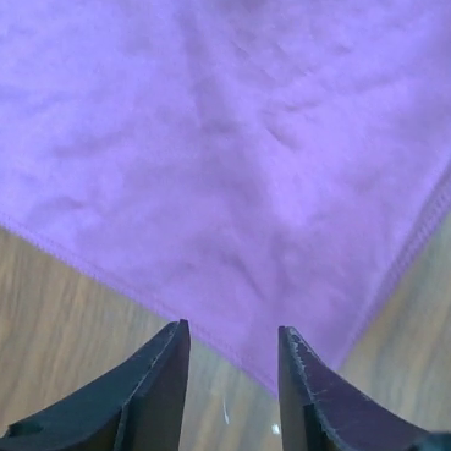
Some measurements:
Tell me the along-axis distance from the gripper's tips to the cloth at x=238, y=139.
11.1 cm
